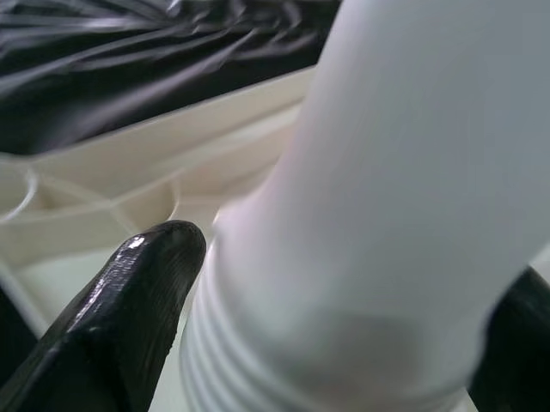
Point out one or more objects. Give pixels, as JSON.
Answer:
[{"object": "threads", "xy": [284, 361]}]

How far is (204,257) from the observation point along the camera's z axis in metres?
0.087

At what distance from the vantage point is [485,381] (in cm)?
6.6

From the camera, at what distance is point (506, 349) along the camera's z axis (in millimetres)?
63

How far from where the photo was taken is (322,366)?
0.066 meters

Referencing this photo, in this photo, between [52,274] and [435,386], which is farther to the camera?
[52,274]

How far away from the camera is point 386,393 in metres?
0.065

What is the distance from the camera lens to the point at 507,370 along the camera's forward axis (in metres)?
0.064

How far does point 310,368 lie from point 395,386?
0.016m

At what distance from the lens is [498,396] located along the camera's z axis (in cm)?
6.6

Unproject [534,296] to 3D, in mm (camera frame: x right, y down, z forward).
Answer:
(47, 17, 62)

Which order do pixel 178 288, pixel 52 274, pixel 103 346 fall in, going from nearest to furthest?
pixel 103 346, pixel 178 288, pixel 52 274

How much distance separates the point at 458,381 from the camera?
0.067 metres

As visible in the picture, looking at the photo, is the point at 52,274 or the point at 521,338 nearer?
the point at 521,338

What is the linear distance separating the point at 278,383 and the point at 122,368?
0.029 meters

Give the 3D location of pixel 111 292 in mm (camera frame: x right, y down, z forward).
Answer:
(-28, 16, 60)

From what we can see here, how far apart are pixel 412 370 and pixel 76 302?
0.063 meters

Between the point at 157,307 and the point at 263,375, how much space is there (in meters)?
0.025
